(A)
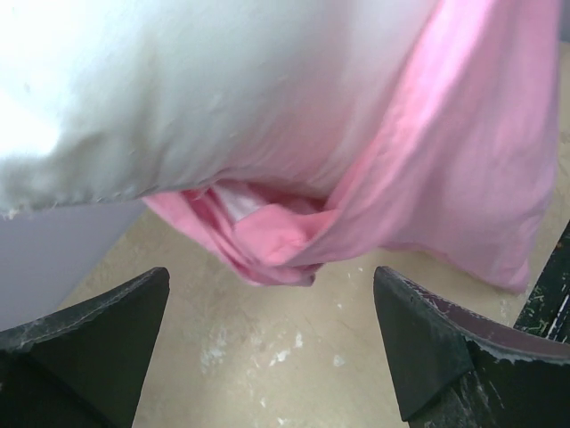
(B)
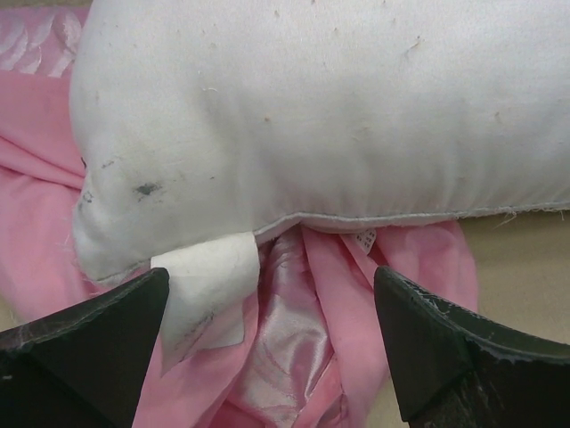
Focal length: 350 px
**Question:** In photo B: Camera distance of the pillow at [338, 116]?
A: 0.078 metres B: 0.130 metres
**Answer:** B

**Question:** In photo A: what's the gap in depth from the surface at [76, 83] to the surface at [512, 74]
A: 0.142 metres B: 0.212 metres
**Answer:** A

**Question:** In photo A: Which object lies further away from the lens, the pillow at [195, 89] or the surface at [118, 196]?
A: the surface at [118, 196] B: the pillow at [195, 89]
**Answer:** A

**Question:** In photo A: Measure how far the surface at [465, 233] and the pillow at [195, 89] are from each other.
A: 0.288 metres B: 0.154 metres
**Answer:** A

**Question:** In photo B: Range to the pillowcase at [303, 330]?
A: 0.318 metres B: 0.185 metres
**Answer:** B

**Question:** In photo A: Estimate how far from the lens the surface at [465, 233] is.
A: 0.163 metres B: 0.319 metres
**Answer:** B

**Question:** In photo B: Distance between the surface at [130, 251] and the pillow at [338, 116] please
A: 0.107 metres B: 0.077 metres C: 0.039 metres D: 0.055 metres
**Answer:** A

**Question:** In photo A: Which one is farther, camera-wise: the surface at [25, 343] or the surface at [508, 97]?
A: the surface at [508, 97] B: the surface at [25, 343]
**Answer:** A

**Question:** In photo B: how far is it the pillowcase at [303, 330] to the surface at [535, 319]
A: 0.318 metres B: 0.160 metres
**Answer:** B

